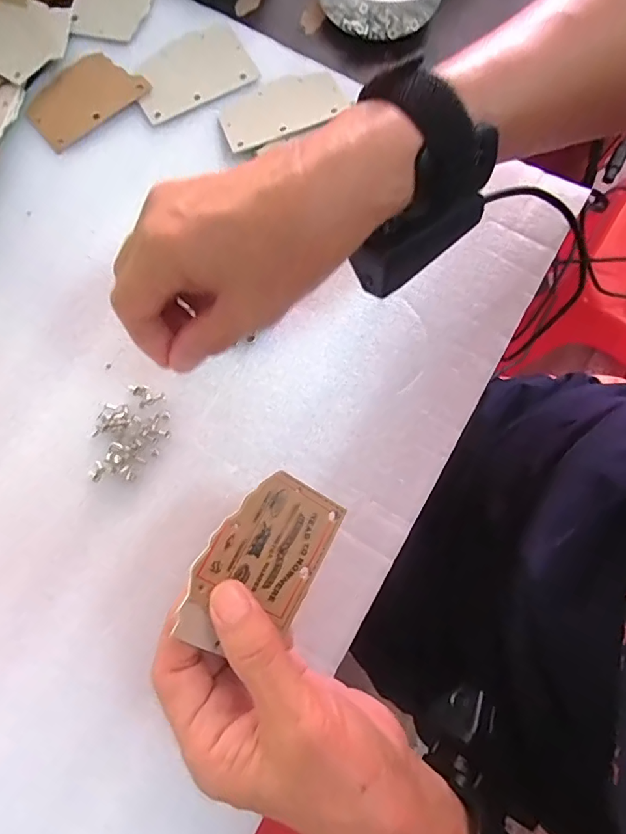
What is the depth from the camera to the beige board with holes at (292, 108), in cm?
33.4
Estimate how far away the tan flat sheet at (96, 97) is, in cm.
33.9
